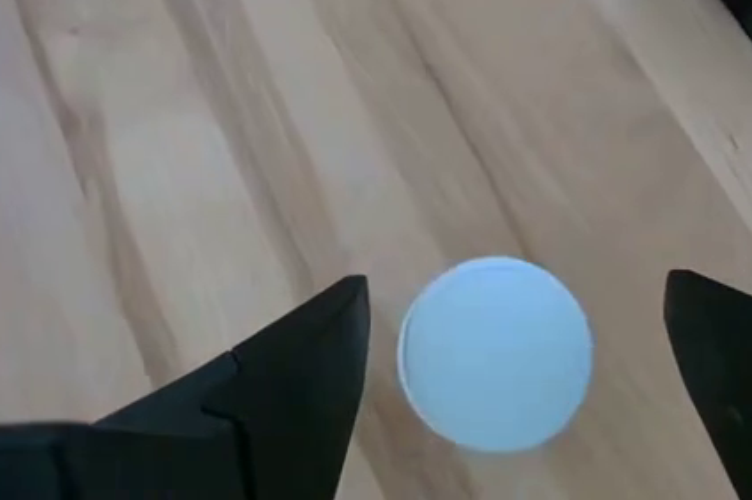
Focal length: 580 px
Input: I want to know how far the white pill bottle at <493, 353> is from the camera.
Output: About 10.3 centimetres.
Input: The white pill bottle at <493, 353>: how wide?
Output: About 3.5 centimetres.
